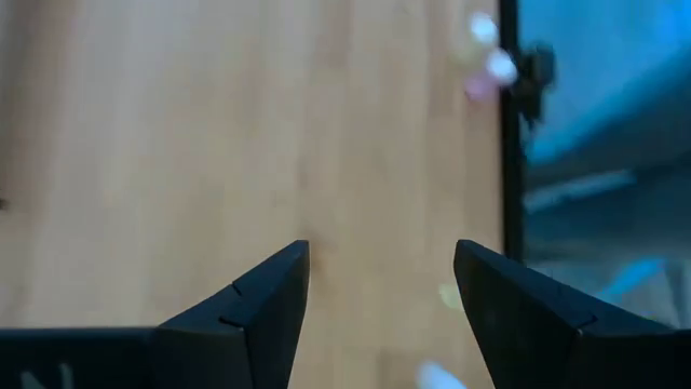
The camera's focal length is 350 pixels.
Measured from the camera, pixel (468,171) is 0.410 m away.
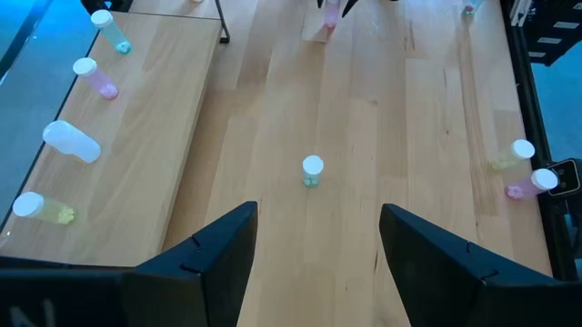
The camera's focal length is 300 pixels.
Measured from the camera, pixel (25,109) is 1.472 m away.
